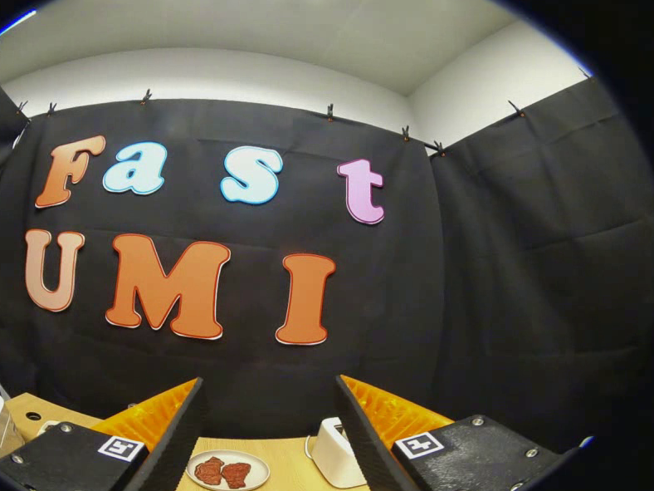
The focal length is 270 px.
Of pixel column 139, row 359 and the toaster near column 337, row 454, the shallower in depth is the toaster near column 337, row 454.
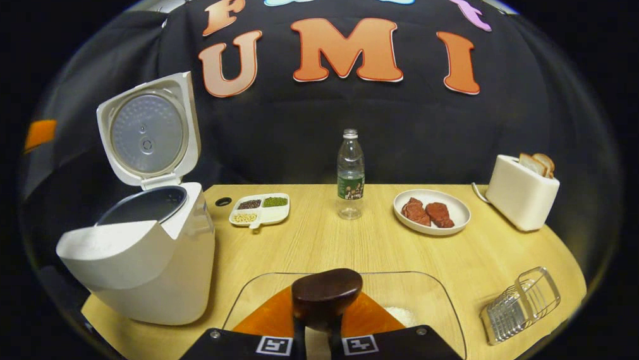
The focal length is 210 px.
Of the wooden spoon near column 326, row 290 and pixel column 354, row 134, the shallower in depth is the wooden spoon near column 326, row 290.
